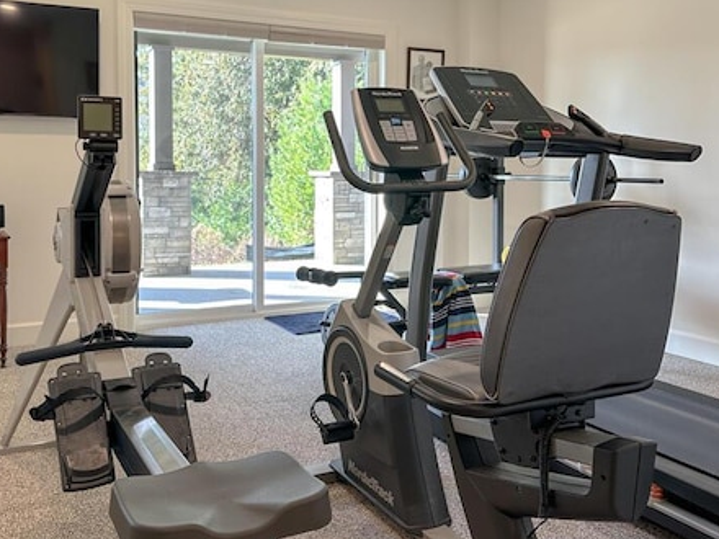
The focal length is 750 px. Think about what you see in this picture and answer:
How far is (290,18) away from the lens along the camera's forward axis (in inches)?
200

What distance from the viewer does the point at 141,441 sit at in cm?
188

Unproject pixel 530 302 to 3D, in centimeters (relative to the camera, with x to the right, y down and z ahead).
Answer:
(33, 6, 146)

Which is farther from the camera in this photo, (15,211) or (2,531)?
(15,211)

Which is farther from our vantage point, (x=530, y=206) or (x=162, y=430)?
(x=530, y=206)

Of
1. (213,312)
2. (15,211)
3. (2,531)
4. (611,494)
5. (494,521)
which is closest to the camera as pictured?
(611,494)

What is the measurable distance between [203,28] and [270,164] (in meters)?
1.04

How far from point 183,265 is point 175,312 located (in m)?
0.33

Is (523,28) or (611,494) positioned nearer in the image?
(611,494)

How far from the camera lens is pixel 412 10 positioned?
18.2 feet

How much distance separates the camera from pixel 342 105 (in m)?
5.57

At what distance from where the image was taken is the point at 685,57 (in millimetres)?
4244

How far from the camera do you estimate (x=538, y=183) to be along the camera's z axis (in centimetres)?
542

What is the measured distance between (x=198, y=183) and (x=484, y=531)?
3756mm

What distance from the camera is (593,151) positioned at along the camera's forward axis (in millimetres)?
2876

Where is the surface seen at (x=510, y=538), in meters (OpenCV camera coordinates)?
(0.34, 0.61, 1.74)

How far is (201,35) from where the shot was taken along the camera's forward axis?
485 centimetres

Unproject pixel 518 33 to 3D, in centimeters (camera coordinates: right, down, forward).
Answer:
(118, -175, 548)

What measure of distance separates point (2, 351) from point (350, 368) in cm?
252

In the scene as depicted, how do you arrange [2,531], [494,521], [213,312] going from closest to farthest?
[494,521] < [2,531] < [213,312]

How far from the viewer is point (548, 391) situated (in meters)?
1.53

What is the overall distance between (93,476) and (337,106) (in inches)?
160

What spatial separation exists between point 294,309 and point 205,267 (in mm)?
724
